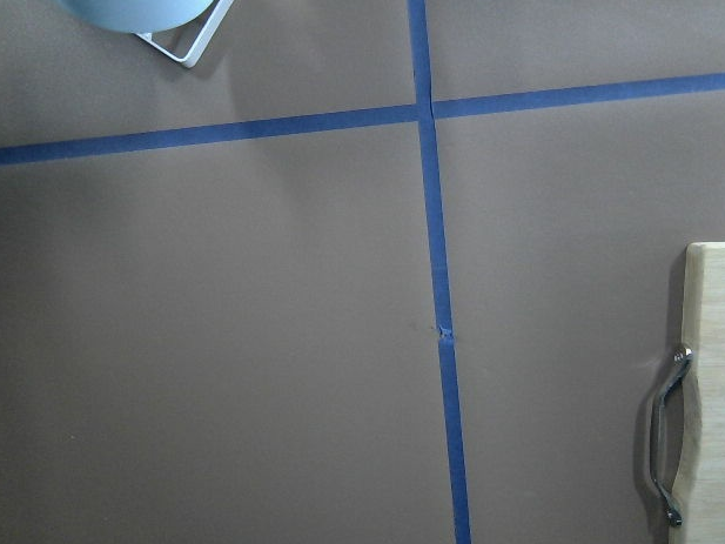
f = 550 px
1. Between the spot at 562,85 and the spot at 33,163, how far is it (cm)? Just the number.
31.4
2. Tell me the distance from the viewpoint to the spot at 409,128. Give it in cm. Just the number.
32.3
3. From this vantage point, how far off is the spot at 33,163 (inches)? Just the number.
12.7
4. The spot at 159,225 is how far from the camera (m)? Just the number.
0.327
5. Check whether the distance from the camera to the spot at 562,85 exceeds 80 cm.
no
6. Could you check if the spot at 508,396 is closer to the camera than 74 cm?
yes
